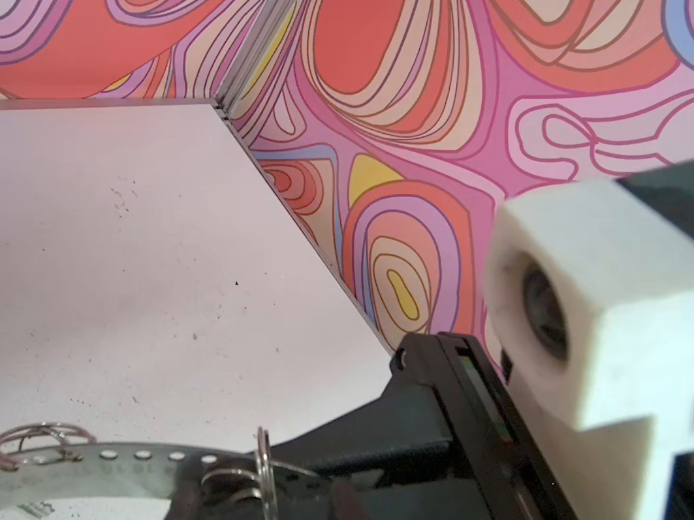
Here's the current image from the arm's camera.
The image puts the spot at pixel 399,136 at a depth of 75.4 centimetres.
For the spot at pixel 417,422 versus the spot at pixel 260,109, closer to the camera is the spot at pixel 417,422.
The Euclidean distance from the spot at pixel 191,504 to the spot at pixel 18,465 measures 5.1 centimetres.
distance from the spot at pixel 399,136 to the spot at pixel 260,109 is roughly 30.5 centimetres
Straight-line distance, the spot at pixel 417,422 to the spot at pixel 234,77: 87.1 centimetres.
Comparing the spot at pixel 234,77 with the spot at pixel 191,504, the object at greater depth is the spot at pixel 234,77.
